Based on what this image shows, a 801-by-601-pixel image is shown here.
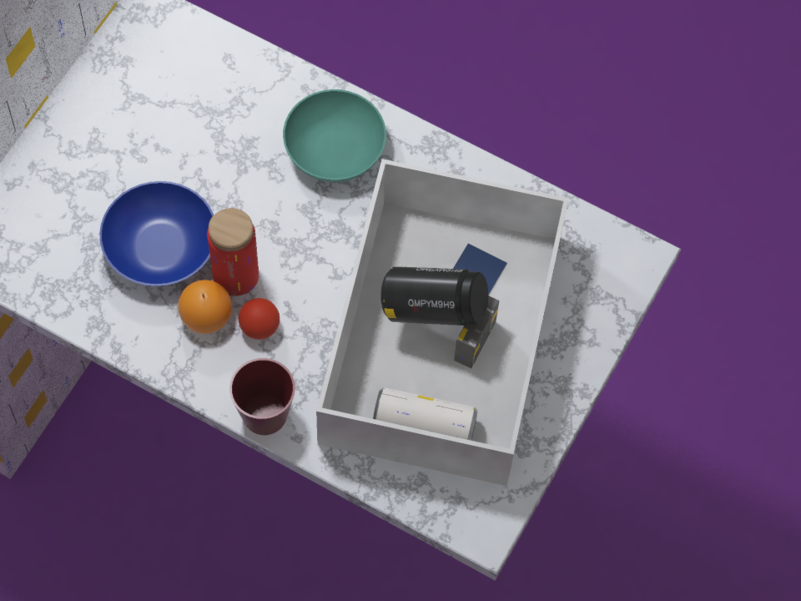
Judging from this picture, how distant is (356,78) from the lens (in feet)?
13.264

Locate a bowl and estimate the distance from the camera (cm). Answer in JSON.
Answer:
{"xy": [334, 135], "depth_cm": 301.2}

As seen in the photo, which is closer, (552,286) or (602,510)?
(552,286)

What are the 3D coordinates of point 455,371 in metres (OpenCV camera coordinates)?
(0.075, 0.096, 2.864)

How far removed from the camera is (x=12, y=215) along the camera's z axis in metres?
2.950

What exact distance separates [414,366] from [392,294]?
0.409 ft

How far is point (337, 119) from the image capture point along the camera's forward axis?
301.8 centimetres

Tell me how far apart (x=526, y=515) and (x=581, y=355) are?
0.246m

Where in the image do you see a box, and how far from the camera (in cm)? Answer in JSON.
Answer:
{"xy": [476, 335], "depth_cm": 280.9}

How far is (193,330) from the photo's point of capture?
2.851 metres

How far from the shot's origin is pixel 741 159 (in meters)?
3.989

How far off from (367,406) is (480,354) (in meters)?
0.173

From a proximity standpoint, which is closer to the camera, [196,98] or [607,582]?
[196,98]

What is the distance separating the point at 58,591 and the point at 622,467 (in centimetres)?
100.9

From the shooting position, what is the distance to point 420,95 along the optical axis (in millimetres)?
4030

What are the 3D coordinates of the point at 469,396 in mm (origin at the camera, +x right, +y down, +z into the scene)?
(93, 131, 2849)

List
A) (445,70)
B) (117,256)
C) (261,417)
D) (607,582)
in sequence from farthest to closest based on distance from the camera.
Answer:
(445,70) > (607,582) > (117,256) > (261,417)

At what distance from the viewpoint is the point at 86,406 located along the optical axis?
374.5 centimetres

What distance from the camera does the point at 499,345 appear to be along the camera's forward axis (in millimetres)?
2881
